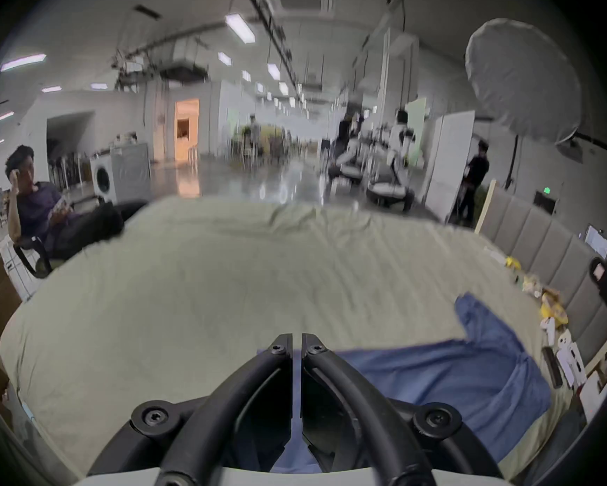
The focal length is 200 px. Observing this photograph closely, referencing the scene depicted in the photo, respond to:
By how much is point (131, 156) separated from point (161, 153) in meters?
5.145

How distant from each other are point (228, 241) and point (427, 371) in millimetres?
590

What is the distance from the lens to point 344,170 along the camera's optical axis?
12.033 feet

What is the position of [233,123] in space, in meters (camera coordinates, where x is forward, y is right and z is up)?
(5.815, -2.372, 4.132)

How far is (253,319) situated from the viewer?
33.6 cm

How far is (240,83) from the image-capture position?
5.215m

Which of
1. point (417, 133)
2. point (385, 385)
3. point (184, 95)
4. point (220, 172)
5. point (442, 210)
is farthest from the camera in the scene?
point (184, 95)

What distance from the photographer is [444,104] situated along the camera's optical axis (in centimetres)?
448.1

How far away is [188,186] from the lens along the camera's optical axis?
3066 millimetres

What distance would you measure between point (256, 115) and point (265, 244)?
6.935 metres

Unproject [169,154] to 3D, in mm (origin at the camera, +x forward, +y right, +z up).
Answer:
(5465, -4625, 3140)

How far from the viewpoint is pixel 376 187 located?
270.1cm

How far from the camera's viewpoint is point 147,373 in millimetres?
199

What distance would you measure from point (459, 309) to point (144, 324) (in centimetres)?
72.6

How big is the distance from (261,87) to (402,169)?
5813 millimetres

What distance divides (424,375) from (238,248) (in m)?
0.532

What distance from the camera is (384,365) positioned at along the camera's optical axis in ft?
0.902

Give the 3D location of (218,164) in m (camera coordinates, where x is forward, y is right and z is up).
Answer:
(4.978, -2.350, 2.206)

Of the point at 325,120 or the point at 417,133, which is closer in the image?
the point at 417,133

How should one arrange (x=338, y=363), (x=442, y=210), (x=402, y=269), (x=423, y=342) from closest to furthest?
(x=338, y=363), (x=423, y=342), (x=402, y=269), (x=442, y=210)

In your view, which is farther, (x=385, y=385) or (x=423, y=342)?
(x=423, y=342)

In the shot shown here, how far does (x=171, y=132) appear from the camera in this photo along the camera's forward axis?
16.930ft

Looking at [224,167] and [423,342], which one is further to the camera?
[224,167]
